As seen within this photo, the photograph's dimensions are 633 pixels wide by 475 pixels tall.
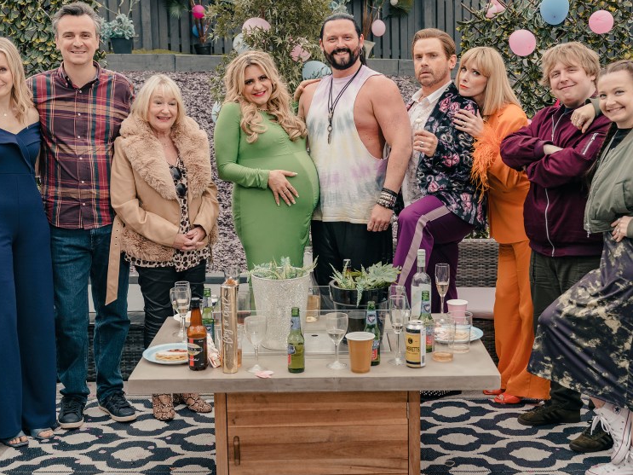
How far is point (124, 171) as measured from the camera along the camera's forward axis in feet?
11.4

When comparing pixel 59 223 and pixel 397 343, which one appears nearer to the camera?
pixel 397 343

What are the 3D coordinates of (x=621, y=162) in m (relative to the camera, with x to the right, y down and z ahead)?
(1.14, -0.28, 2.80)

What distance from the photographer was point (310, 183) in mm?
3552

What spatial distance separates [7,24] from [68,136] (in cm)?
255

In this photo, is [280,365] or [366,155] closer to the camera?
[280,365]

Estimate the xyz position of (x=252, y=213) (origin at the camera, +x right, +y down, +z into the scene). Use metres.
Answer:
(-0.30, -0.11, 3.57)

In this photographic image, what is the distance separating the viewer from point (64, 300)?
358 centimetres

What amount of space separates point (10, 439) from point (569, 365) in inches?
96.2

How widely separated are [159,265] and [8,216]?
0.70 m

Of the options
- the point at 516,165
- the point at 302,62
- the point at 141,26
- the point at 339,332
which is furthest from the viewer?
the point at 141,26

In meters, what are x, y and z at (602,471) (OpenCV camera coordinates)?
(1.12, 0.92, 2.95)

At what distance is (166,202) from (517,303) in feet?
5.85

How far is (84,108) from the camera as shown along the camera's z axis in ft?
11.4

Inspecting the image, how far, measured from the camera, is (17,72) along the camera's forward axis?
3.31m

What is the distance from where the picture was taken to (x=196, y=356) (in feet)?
8.24

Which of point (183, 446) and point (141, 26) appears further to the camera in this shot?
point (141, 26)

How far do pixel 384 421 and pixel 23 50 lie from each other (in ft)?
14.1

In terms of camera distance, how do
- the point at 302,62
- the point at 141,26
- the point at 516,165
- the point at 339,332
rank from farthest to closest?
the point at 141,26 > the point at 302,62 > the point at 516,165 > the point at 339,332

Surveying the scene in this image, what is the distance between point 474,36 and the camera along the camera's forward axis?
20.0 ft

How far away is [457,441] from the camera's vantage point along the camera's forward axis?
337cm

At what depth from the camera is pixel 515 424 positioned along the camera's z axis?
3.52 metres

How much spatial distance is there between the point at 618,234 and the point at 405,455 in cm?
115
